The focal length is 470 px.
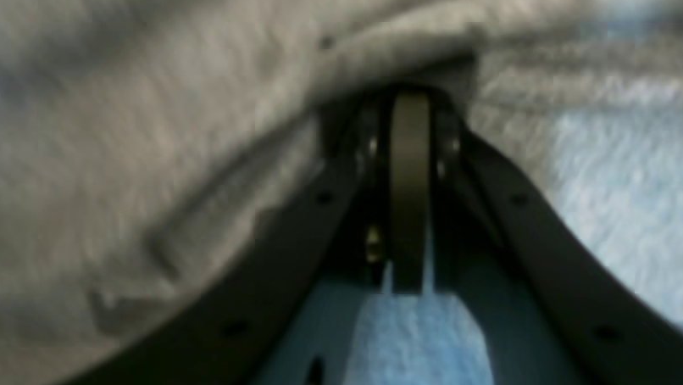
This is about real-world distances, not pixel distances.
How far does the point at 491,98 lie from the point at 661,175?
43 millimetres

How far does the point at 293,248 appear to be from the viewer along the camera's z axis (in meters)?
0.07

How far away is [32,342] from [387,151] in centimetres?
11.9

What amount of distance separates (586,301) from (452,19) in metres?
0.06

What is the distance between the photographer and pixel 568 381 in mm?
55

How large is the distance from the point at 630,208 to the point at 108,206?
12.7 cm

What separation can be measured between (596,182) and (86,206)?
0.410ft

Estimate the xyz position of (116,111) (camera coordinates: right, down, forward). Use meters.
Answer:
(-0.052, -0.019, 0.119)

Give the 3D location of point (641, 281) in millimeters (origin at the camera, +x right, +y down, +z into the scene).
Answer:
(73, 22, 104)

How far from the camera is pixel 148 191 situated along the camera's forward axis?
123 millimetres

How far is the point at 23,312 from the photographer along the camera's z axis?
14.3cm

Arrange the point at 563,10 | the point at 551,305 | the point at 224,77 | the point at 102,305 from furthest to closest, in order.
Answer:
1. the point at 102,305
2. the point at 224,77
3. the point at 563,10
4. the point at 551,305

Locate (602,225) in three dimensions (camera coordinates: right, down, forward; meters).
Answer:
(0.061, 0.008, 0.102)

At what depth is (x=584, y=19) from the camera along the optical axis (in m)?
0.09

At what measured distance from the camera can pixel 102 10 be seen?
0.11 metres

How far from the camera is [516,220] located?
2.88 inches

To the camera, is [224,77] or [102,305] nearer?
[224,77]

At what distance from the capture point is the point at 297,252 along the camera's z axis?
0.07m

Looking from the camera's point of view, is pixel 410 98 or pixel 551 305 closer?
pixel 551 305

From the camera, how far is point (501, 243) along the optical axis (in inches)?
2.84

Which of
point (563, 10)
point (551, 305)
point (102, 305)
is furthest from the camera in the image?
point (102, 305)

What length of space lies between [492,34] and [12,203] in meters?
0.13
